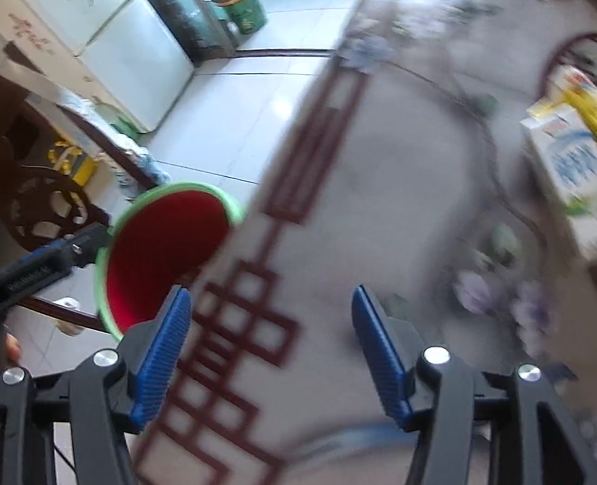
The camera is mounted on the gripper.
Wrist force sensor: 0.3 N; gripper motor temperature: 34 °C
Determine whether the spot at column 491, row 168 is positioned farther from the camera than the spot at column 27, row 265. Answer: Yes.
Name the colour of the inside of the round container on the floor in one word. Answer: Red
i need the depth for the spot at column 141, row 83 Answer: Roughly 140 centimeters.
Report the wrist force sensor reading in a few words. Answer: 0.3 N
Straight-line distance, the spot at column 27, row 265 to the fridge at pixel column 84, row 11? Answer: Roughly 148 centimeters.
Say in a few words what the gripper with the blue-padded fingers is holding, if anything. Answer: Nothing
closer one? the fridge at pixel column 84, row 11 / the spot at column 463, row 79 Answer: The spot at column 463, row 79.
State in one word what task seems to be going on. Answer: Unclear
